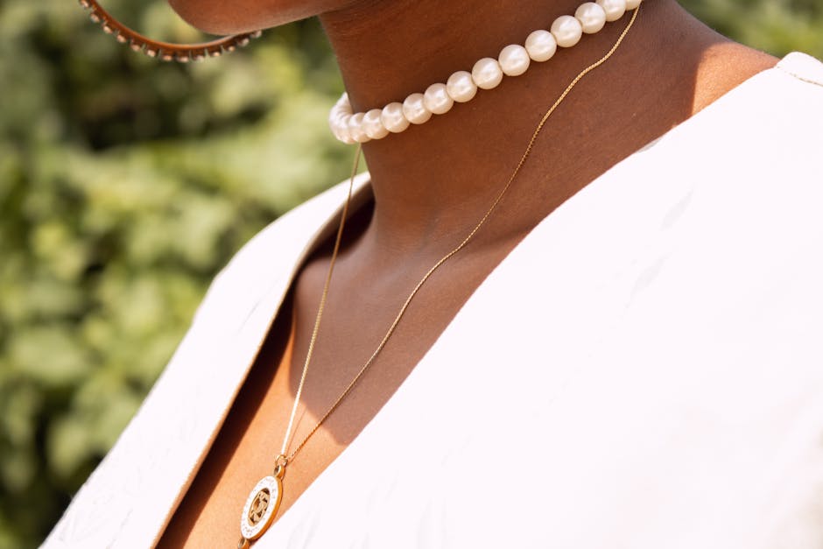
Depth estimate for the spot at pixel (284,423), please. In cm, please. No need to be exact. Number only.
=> 55
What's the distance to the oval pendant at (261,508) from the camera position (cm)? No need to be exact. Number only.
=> 52
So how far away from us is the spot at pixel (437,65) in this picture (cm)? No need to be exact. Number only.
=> 53
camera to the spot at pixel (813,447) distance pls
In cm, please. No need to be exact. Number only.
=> 41
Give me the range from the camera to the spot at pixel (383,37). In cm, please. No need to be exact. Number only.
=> 53
